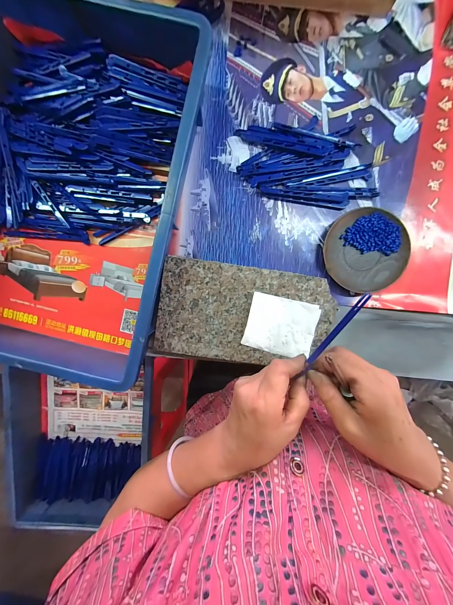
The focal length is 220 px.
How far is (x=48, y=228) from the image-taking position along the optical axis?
322mm

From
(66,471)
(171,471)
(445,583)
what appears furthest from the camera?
(66,471)

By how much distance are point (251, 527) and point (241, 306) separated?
217 millimetres

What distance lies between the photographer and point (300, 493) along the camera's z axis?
7.92 inches

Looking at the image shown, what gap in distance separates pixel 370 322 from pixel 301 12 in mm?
442

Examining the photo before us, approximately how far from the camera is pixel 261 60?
0.31 m

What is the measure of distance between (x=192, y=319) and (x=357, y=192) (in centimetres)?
29.4

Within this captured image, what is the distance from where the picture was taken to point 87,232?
0.32 metres

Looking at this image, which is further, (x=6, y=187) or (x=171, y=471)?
(x=6, y=187)

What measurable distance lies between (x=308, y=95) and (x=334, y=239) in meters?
0.21

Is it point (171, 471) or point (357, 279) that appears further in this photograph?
point (357, 279)

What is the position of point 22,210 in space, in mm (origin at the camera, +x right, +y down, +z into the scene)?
(-290, -131, 313)

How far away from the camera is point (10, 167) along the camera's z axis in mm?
303

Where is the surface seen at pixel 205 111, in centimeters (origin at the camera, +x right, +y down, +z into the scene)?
(-3.0, -27.4, 31.7)

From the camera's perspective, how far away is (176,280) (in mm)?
306

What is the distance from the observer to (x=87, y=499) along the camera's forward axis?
0.50 metres

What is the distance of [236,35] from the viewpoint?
0.31m

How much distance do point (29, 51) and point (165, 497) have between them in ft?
1.99

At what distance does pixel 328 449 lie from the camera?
0.24m

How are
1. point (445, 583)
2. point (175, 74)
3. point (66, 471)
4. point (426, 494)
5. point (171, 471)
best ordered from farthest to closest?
point (66, 471), point (175, 74), point (171, 471), point (426, 494), point (445, 583)

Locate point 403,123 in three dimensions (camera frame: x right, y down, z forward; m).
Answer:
(0.251, -0.253, 0.312)

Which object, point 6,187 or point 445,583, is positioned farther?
point 6,187

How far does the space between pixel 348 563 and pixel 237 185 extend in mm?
407
